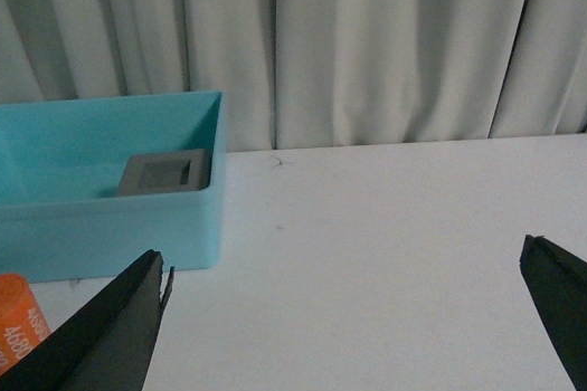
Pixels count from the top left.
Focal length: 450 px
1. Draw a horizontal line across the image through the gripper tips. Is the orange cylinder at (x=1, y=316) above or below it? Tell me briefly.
In the image, the orange cylinder at (x=1, y=316) is below the gripper tips.
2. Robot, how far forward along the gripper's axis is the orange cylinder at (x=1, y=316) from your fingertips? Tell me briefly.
Around 14.4 centimeters to go.
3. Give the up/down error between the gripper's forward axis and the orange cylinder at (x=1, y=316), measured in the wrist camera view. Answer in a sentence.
Moving 19.6 centimeters down aligns it.
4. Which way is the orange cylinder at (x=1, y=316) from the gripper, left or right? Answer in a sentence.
I'm going with left.
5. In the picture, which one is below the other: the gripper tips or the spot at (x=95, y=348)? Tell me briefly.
In the picture, the spot at (x=95, y=348) is below the gripper tips.
